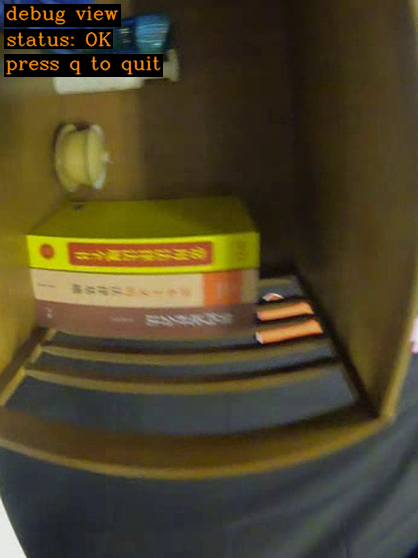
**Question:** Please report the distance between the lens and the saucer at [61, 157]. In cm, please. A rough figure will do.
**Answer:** 44

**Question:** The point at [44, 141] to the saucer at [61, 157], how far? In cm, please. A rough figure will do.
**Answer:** 3

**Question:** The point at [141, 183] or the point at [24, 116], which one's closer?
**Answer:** point at [24, 116]

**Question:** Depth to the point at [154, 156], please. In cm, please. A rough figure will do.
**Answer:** 53

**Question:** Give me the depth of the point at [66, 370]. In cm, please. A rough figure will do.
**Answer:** 36

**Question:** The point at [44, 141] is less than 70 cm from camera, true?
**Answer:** yes

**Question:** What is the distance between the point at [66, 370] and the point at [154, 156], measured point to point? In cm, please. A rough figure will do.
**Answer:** 32

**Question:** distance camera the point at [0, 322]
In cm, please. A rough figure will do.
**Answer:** 34

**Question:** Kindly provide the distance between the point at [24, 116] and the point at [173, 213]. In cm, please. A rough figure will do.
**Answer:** 23

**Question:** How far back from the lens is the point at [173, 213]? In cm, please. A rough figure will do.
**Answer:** 48

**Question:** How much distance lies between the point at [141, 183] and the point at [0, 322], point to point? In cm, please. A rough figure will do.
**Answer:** 30

